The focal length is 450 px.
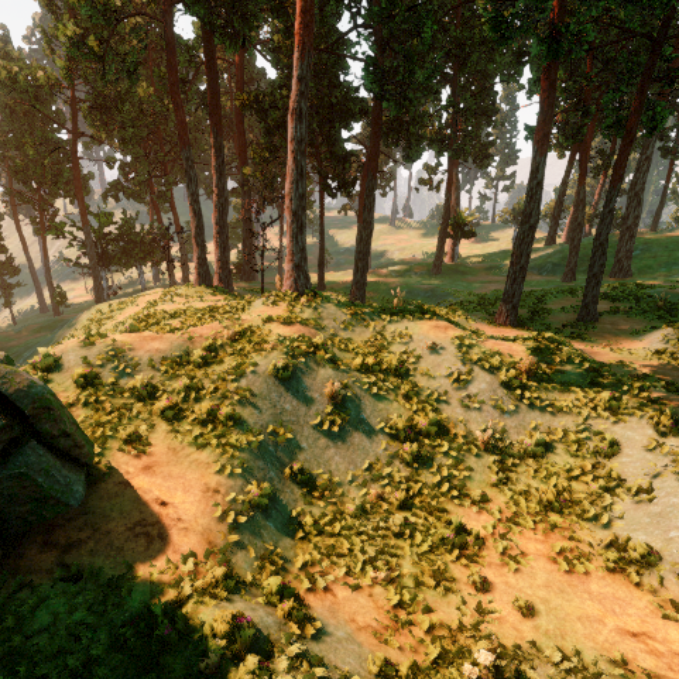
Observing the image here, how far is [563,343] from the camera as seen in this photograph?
15957 millimetres

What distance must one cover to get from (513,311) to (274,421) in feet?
47.8

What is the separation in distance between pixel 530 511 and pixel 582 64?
54.3m

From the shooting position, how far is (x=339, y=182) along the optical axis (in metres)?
37.8

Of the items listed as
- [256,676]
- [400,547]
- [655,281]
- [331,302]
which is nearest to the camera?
[256,676]

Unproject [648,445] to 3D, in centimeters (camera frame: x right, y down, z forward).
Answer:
(740, 258, 1116)

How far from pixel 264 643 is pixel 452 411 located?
847cm

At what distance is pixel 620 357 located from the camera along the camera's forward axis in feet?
58.4

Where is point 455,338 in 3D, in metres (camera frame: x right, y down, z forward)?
(3.79, 0.00, 15.23)

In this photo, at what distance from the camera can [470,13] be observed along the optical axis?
38051 millimetres

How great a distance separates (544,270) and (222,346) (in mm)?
38286

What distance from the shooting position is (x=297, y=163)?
15882mm

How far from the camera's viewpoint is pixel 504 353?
14.7 metres

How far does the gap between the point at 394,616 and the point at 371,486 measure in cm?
358

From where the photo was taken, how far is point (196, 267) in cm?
2690

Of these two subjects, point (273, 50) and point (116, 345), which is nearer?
point (116, 345)

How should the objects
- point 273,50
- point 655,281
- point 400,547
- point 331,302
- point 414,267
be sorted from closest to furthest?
point 400,547, point 331,302, point 655,281, point 273,50, point 414,267

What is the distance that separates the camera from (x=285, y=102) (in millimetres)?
35235

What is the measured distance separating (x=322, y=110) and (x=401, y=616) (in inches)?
1354

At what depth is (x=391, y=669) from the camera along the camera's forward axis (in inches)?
248

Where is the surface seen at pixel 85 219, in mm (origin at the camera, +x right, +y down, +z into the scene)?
(-25306, -11820, 44334)

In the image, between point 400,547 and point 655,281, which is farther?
point 655,281
